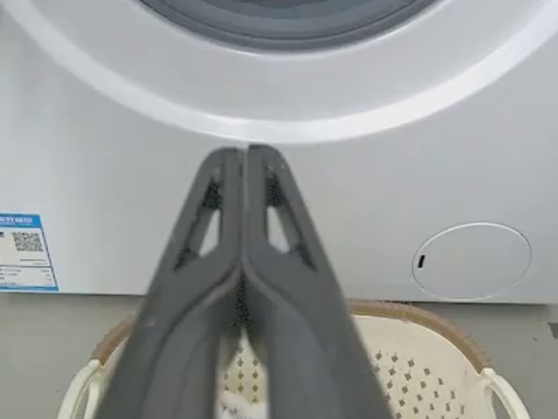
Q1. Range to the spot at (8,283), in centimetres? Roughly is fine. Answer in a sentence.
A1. The distance from the camera to the spot at (8,283) is 69 centimetres.

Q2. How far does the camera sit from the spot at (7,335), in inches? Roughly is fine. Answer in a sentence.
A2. The depth of the spot at (7,335) is 28 inches.

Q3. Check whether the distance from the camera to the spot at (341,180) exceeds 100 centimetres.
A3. no

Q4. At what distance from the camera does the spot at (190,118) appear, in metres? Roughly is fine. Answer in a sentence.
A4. The spot at (190,118) is at a depth of 0.56 metres.

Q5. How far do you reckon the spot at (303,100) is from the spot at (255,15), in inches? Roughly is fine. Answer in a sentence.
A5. A string stretched from the spot at (303,100) to the spot at (255,15) would measure 3 inches.

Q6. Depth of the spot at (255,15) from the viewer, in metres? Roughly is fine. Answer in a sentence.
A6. Measured from the camera, the spot at (255,15) is 0.52 metres away.

